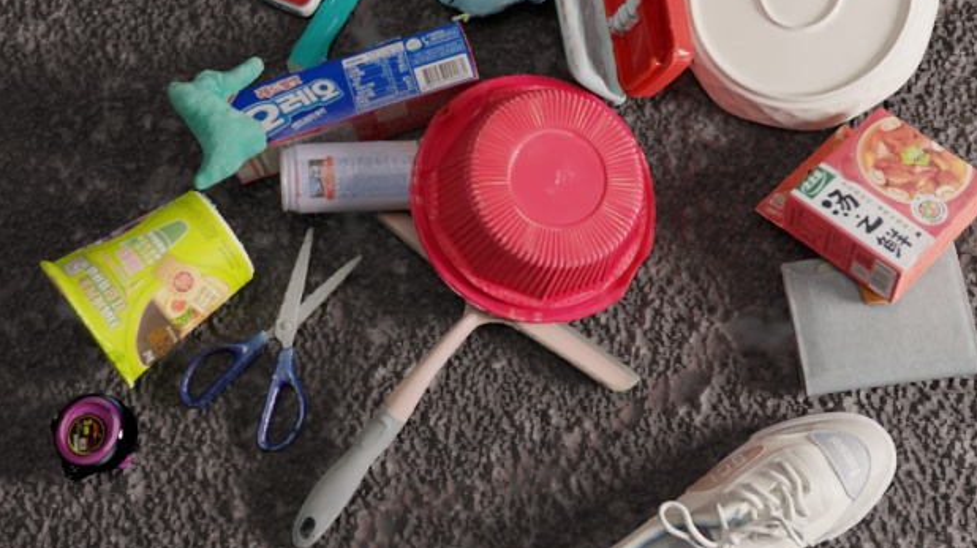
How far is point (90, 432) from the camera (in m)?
1.034
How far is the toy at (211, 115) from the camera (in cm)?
108.7
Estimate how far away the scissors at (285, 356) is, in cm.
107.9
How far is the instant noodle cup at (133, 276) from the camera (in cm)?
106.5
